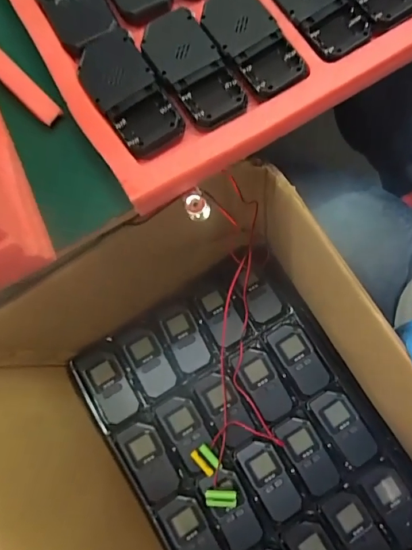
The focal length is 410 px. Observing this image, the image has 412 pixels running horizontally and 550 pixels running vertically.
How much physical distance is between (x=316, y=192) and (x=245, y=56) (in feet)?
0.84

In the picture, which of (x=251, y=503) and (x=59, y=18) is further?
(x=251, y=503)

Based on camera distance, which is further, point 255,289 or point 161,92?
point 255,289

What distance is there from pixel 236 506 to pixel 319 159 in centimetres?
64.0

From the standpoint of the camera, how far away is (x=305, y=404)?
24.34 inches

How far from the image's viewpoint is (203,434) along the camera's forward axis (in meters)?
0.63

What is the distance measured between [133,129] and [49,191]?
0.10 meters

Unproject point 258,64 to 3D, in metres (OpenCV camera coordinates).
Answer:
(0.052, -0.189, 0.361)

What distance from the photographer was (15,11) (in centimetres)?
41.3

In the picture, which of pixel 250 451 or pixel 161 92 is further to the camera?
pixel 250 451

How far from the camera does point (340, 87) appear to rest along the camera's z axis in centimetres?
34.6

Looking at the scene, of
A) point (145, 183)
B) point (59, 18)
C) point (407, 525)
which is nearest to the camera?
point (145, 183)

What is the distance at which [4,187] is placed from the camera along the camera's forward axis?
360 mm

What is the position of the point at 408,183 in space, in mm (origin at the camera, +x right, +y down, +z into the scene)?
(344, -152, 630)

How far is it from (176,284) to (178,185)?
32.1cm

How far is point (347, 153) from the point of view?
80.4 centimetres

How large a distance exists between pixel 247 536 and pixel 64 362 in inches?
14.60

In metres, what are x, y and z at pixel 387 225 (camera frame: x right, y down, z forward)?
(0.260, -0.069, 0.535)

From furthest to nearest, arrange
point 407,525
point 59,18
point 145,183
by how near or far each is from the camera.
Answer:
point 407,525 > point 59,18 > point 145,183

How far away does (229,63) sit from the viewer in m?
0.36

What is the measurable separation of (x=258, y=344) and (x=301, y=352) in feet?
0.23

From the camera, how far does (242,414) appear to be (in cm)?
63.0

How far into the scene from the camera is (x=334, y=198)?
565 mm
